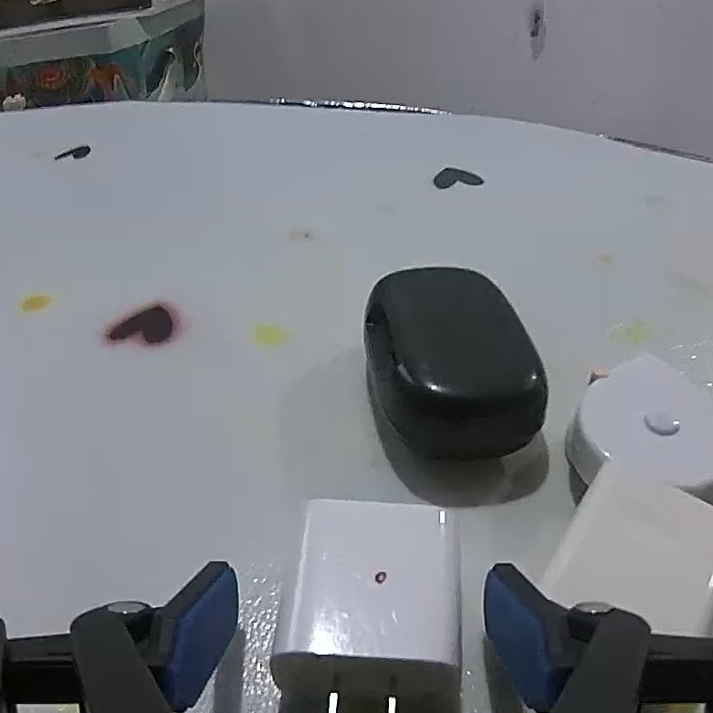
- Could you estimate how far the black case near column 457, row 376 is from the camera?
A: 0.087 m B: 0.192 m
- B: 0.192 m
- Could you tell me the width of the black case near column 457, row 376?
A: 0.028 m B: 0.097 m C: 0.015 m D: 0.052 m
- D: 0.052 m
- What gripper opening do I need for the white charger block near column 372, row 607?
A: 0.038 m B: 0.080 m
- A: 0.038 m
- Tell me how far into the scene the white charger block near column 372, row 607 sits, measured from the camera.
A: 0.218 m B: 0.060 m C: 0.142 m D: 0.092 m
- C: 0.142 m
